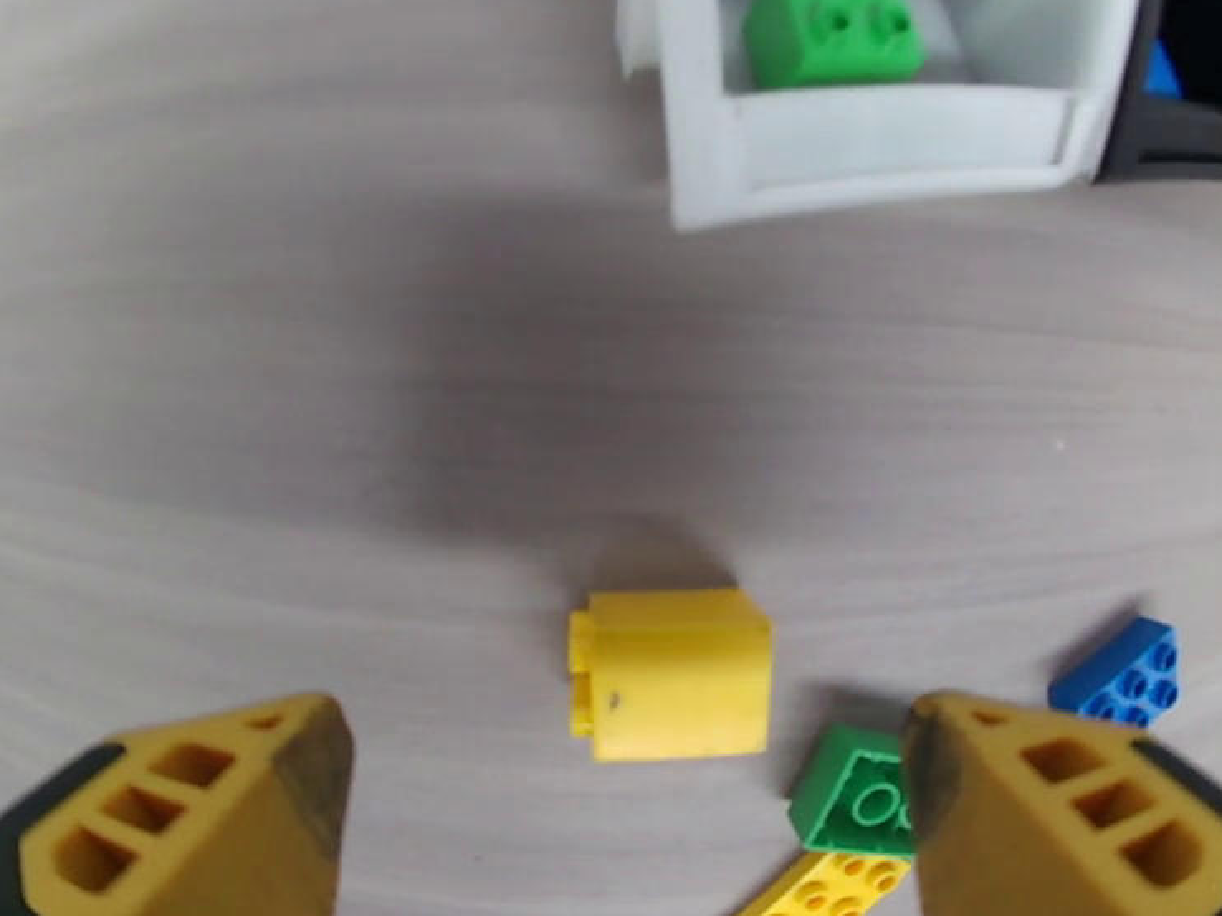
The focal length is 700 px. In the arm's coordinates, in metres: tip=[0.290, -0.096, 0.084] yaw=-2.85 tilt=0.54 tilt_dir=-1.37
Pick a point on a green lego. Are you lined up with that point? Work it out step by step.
Green lego: at (855, 789)
Going straight down, the gripper lands at: (610, 656)
Gap right in the picture ≈ 0.064 m
Gap up in the picture ≈ -0.045 m
Picture right, in the arm's axes = (cos(yaw), sin(yaw)) = (cos(-2.85), sin(-2.85)) = (-0.958, -0.287)
Picture up, in the arm's axes = (-sin(yaw), cos(yaw)) = (0.287, -0.958)
Move = gap right × picture right + gap up × picture up = 0.064 × (-0.958, -0.287) + (-0.045) × (0.287, -0.958) = (-0.074, 0.025) m
Target = tip + move = (0.290, -0.096) + (-0.074, 0.025) = (0.216, -0.071) m
Distance to move = √((-0.074)² + 0.025²) = 0.078 m
Lined up (within 0.02 m)? 0.078 ≥ 0.02, so no
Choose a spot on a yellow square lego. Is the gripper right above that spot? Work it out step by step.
Yellow square lego: at (672, 672)
Going straight down, the gripper lands at: (610, 656)
Gap right in the picture ≈ 0.012 m
Gap up in the picture ≈ -0.004 m
Picture right, in the arm's axes = (cos(yaw), sin(yaw)) = (cos(-2.85), sin(-2.85)) = (-0.958, -0.287)
Picture up, in the arm's axes = (-sin(yaw), cos(yaw)) = (0.287, -0.958)
Move = gap right × picture right + gap up × picture up = 0.012 × (-0.958, -0.287) + (-0.004) × (0.287, -0.958) = (-0.013, 0.000) m
Target = tip + move = (0.290, -0.096) + (-0.013, 0.000) = (0.277, -0.096) m
Distance to move = √((-0.013)² + 0.000²) = 0.013 m
Lined up (within 0.02 m)? 0.013 < 0.02, so yes
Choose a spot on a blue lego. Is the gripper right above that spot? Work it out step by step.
Blue lego: at (1120, 672)
Going straight down, the gripper lands at: (610, 656)
Gap right in the picture ≈ 0.160 m
Gap up in the picture ≈ -0.028 m
Picture right, in the arm's axes = (cos(yaw), sin(yaw)) = (cos(-2.85), sin(-2.85)) = (-0.958, -0.287)
Picture up, in the arm's axes = (-sin(yaw), cos(yaw)) = (0.287, -0.958)
Move = gap right × picture right + gap up × picture up = 0.160 × (-0.958, -0.287) + (-0.028) × (0.287, -0.958) = (-0.161, -0.019) m
Target = tip + move = (0.290, -0.096) + (-0.161, -0.019) = (0.129, -0.115) m
Distance to move = √((-0.161)² + (-0.019)²) = 0.162 m
Lined up (within 0.02 m)? 0.162 ≥ 0.02, so no
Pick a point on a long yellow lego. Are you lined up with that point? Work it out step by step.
Long yellow lego: at (819, 895)
Going straight down, the gripper lands at: (610, 656)
Gap right in the picture ≈ 0.062 m
Gap up in the picture ≈ -0.089 m
Picture right, in the arm's axes = (cos(yaw), sin(yaw)) = (cos(-2.85), sin(-2.85)) = (-0.958, -0.287)
Picture up, in the arm's axes = (-sin(yaw), cos(yaw)) = (0.287, -0.958)
Move = gap right × picture right + gap up × picture up = 0.062 × (-0.958, -0.287) + (-0.089) × (0.287, -0.958) = (-0.085, 0.067) m
Target = tip + move = (0.290, -0.096) + (-0.085, 0.067) = (0.205, -0.029) m
Distance to move = √((-0.085)² + 0.067²) = 0.108 m
Lined up (within 0.02 m)? 0.108 ≥ 0.02, so no
